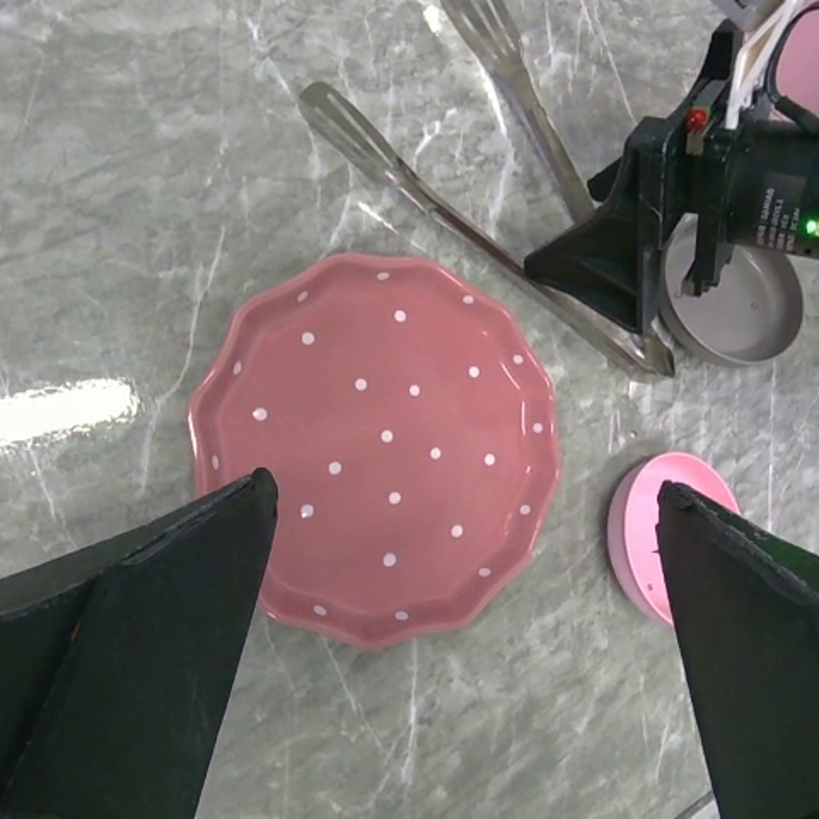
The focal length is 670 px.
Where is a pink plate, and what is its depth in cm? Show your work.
Position in the image: (384, 388)
Opposite edges: (288, 281), (474, 617)
Apparent size = √((474 − 288)² + (617 − 281)²) = 384 px
Physical size ≈ 19.3 cm
Depth = focal length × physical size / apparent size = 670 × 19.3 / 384 = 33.7 cm
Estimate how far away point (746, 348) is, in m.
0.48
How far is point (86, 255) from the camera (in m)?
0.29
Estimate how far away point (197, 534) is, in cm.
11.1
